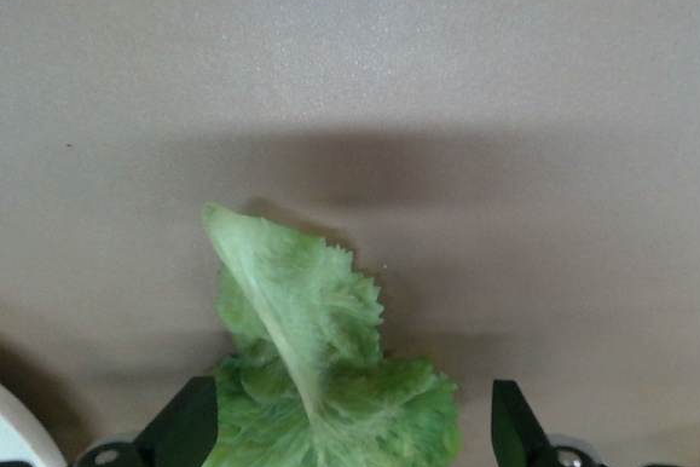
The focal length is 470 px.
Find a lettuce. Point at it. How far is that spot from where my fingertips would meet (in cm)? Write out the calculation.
Where the fingertips would meet: pixel (359, 391), depth ≈ 16.4 cm
Lettuce: pixel (331, 425), depth ≈ 17.5 cm
Ahead = object depth - fingertip depth = 17.5 - 16.4 = 1.1 cm
Right of the fingertips ≈ -1.1 cm
Down from the fingertips ≈ 1.7 cm
Straight-line distance = √(ahead² + right² + down²) = √(1.1² + (-1.1)² + 1.7²) = 2.3 cm
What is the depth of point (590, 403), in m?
0.200
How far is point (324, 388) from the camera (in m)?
0.172
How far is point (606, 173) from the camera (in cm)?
17.8
